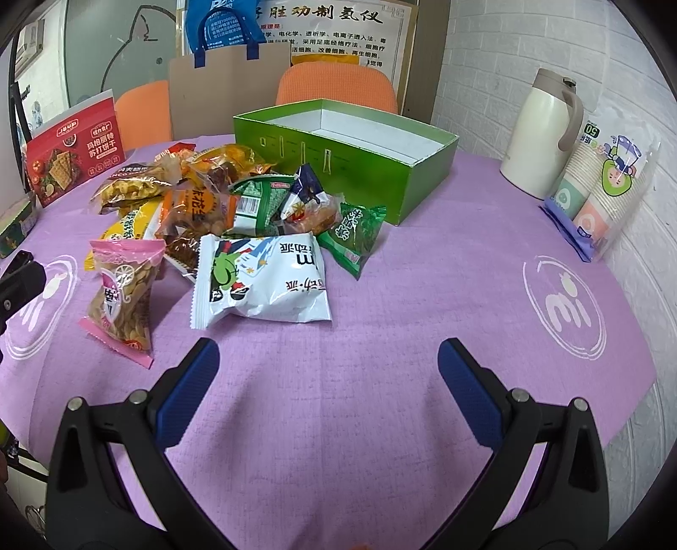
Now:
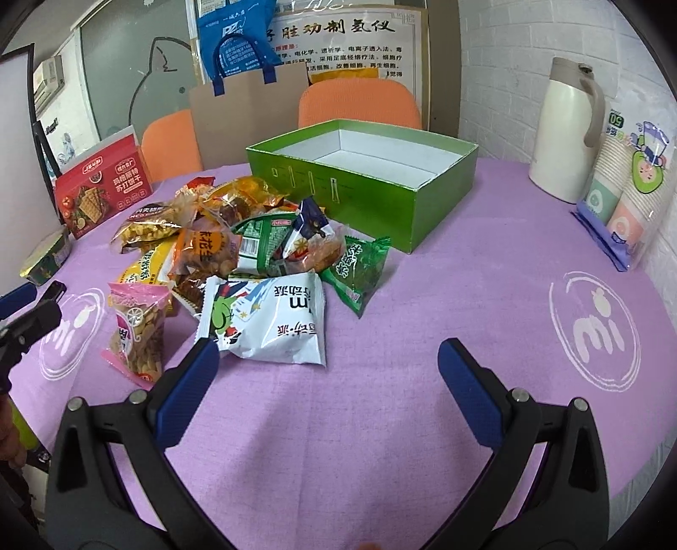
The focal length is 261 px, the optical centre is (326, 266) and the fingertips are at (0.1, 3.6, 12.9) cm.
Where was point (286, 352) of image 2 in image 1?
[294, 309]
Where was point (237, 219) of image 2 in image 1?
[227, 183]
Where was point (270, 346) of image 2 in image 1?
[279, 302]
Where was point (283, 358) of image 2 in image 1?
[288, 317]
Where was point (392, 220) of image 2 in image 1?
[381, 194]
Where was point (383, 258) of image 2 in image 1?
[379, 225]
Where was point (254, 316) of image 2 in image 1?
[262, 271]
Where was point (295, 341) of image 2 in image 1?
[303, 297]
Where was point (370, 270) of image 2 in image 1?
[366, 236]
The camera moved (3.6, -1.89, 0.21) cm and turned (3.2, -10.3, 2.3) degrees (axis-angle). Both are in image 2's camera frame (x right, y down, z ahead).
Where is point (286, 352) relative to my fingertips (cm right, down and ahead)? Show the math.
Same point in image 1: (294, 309)
Lens distortion: small
Without the rotation = (294, 309) rotated by (-3.2, 10.3, -2.3) degrees = (343, 324)
Disparity in x = 343 - 286 = 57 px
Pixels from centre = 343 - 326 = 17 px
Depth = (focal length * move right - pixels from centre * move ahead) / disparity = (261 * 3.6 - 17 * 0.21) / 57 = (939.6 - 3.57) / 57 = 936.03 / 57 = 16.4 cm
Right of the camera ≈ -2.6 cm
Down from the camera ≈ 5.7 cm
Offset = (right, down, depth) - fingertips = (-2.6, 5.7, 16.4) - (0.1, 3.6, 12.9) = (-2.7, 2.1, 3.5) cm
Between the fingers? no
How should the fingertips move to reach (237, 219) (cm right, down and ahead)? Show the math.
Same point in image 1: (227, 183)
Lens distortion: too large to triangulate
Depth ≈ 27.2 cm
Right of the camera ≈ -9.8 cm
Down from the camera ≈ -5.1 cm
Offset = (right, down, depth) - fingertips = (-9.8, -5.1, 27.2) - (0.1, 3.6, 12.9) = (-9.9, -8.7, 14.3) cm
Between the fingers? no
